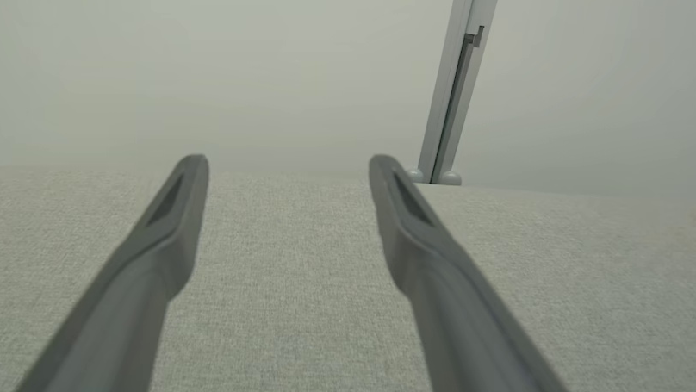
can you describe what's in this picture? Two gripper fingers reach out over a pale, speckled fabric-like surface, with a plain pale backdrop behind it and an upright metal-looking strip with a slot right of centre.
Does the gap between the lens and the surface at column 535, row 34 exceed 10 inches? yes
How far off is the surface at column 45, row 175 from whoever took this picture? 16.7 inches
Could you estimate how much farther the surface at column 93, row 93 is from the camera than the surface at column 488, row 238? 10.8 inches
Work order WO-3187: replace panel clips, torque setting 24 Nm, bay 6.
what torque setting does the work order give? The work order gives a torque setting of 24 Nm.
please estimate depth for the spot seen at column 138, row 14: 23.9 inches
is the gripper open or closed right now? It's open, with a clear gap between the two fingers.
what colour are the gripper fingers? The gripper fingers are grey.
